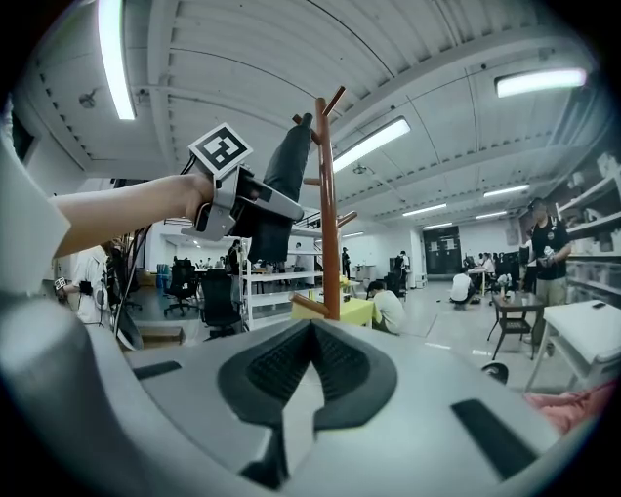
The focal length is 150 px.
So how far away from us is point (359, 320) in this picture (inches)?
roughly 50.8 in

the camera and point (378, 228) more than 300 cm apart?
yep

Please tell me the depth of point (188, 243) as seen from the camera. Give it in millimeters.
roughly 5319 mm

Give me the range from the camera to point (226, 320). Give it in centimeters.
roughly 165.0 cm

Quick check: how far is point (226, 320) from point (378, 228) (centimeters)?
roughly 506.8 cm

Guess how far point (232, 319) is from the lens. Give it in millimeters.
roughly 1698 mm

